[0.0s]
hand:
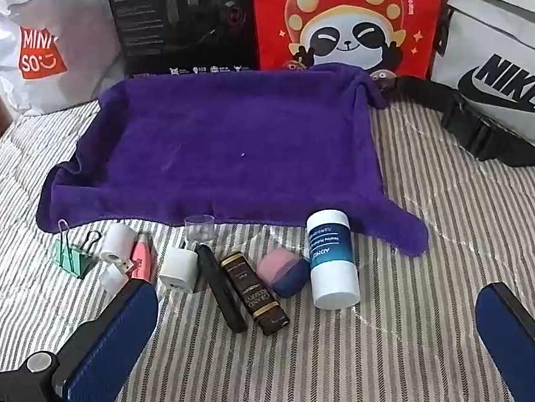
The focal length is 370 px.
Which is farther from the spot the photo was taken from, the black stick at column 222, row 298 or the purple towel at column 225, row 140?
the purple towel
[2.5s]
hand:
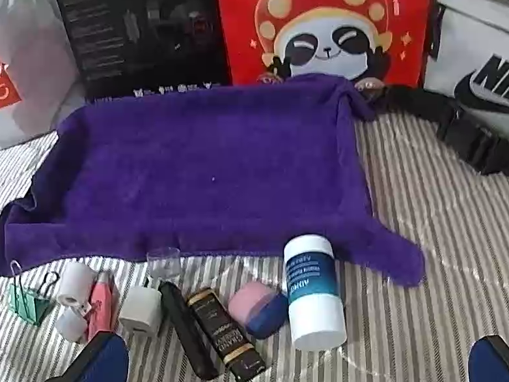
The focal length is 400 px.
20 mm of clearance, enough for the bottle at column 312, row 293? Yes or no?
no
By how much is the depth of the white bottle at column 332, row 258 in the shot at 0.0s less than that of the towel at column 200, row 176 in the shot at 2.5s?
106 mm
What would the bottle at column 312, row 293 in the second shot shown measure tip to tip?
~81 mm
